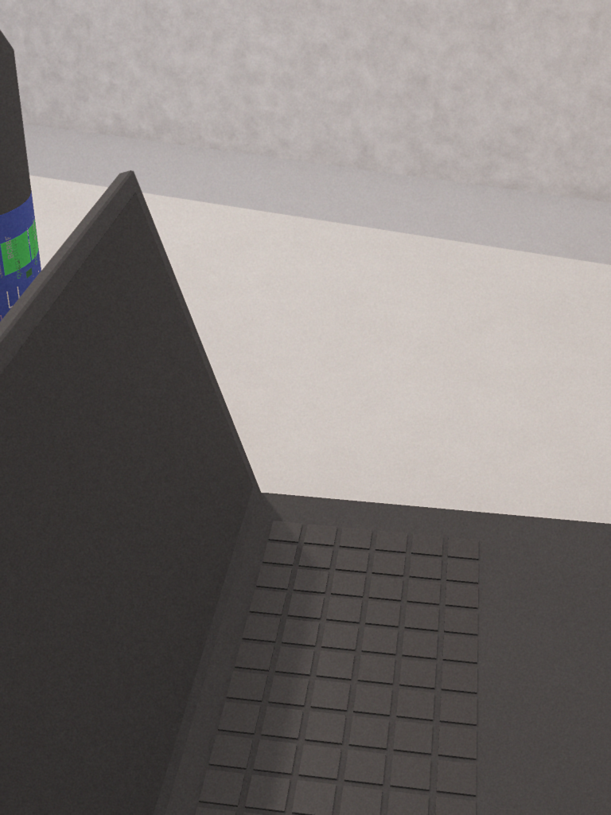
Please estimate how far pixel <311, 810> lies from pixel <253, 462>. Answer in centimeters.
26.6 centimetres
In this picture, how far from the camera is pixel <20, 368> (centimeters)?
40.6 centimetres
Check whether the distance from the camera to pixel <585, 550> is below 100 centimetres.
yes
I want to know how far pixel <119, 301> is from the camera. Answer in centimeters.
50.1 centimetres
